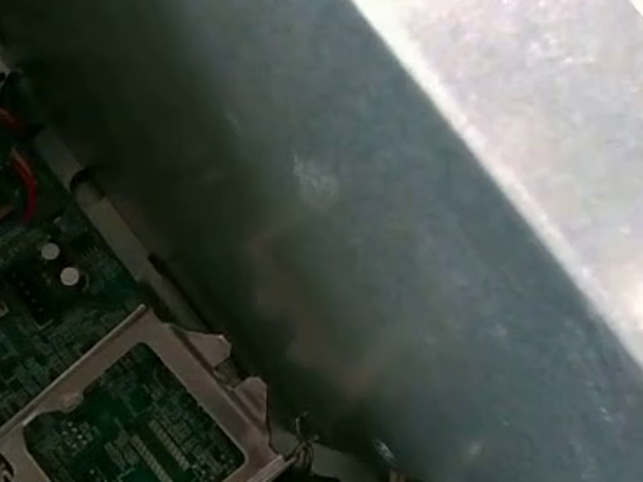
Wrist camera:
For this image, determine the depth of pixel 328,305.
9.3 cm
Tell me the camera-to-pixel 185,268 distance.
17.0 cm
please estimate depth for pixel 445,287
6.3 cm
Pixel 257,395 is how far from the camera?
18.0 cm
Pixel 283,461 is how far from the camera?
17.7 cm
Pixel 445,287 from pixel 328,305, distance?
3.3 cm
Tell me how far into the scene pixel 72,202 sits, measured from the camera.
17.6 cm
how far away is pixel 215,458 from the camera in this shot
17.4 cm
